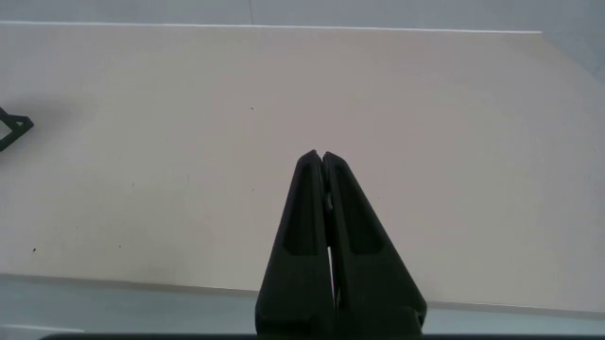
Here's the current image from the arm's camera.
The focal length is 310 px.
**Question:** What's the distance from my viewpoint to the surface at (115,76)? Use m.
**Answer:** 0.491

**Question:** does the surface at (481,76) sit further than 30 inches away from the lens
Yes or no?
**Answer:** No

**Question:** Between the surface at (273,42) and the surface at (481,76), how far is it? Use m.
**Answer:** 0.356

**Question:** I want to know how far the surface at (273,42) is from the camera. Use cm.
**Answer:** 55.9

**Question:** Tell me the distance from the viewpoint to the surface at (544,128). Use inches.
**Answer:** 16.3

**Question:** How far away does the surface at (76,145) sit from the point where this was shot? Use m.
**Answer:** 0.385

